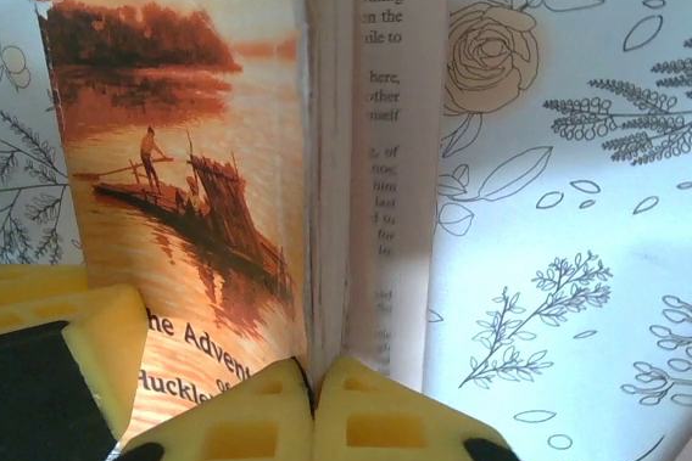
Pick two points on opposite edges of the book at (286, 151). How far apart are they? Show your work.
Real size ≈ 10.4 cm
Edges: (72, 188), (439, 126)
Apparent size = √((439 - 72)² + (188 - 126)²) = 372 px
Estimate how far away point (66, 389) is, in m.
0.107
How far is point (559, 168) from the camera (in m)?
0.117
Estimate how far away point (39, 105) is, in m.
0.156
